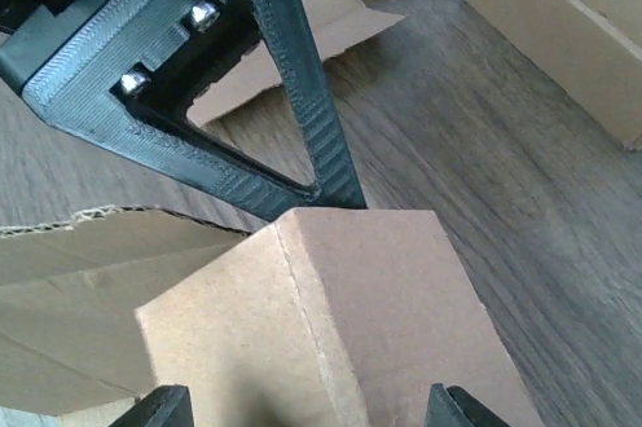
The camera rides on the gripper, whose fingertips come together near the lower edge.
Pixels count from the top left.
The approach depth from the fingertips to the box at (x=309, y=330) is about 10 millimetres.
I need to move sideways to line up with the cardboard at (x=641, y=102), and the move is 215 millimetres to the right.
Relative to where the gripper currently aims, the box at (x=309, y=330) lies 0 millimetres to the right and 12 millimetres up.
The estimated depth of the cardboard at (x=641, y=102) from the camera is 322 millimetres.
